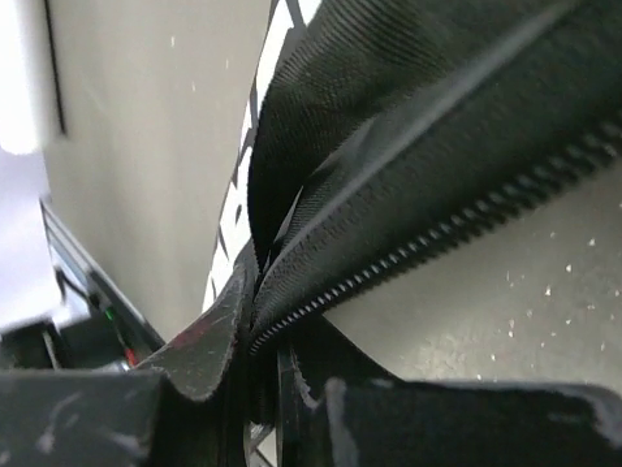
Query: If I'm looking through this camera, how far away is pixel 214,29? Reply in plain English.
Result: The distance between the lens and pixel 214,29 is 0.276 metres.
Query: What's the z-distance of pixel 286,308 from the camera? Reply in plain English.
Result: The image puts pixel 286,308 at a depth of 0.093 metres.
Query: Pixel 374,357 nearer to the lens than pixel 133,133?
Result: Yes.
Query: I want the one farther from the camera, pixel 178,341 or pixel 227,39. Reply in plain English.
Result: In this photo, of pixel 178,341 and pixel 227,39, the more distant one is pixel 227,39.
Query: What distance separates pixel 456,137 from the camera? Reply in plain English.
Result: From the lens, pixel 456,137 is about 0.060 metres away.
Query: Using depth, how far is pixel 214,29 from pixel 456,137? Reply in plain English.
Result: The distance of pixel 214,29 from pixel 456,137 is about 0.250 metres.
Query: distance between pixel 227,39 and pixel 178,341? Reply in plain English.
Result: In the real scene, pixel 227,39 and pixel 178,341 are separated by 0.220 metres, point to point.
